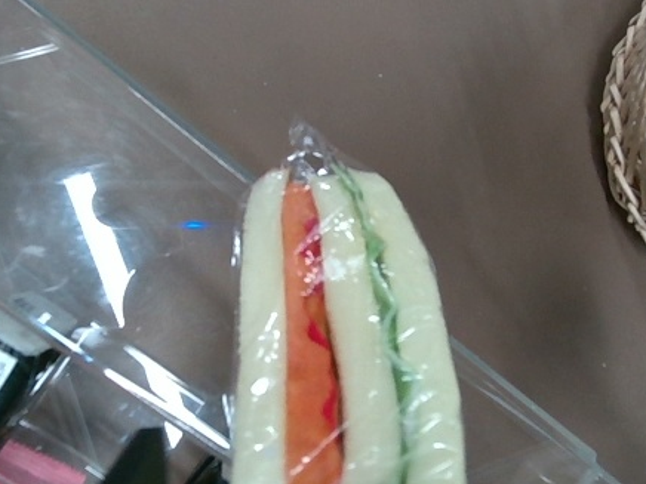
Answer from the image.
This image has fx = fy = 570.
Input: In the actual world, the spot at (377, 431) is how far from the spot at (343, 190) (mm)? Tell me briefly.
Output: Best guess: 65 millimetres.
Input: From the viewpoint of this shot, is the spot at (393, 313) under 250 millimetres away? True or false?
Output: True.
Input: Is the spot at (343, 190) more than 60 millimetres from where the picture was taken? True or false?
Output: True.
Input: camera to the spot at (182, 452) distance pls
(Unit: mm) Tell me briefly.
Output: Estimated at 323 millimetres.
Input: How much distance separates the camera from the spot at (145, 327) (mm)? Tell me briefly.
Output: 184 millimetres.
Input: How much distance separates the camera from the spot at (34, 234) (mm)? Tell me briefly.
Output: It's about 174 millimetres away.
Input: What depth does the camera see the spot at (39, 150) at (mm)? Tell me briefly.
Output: The spot at (39, 150) sits about 171 millimetres away.
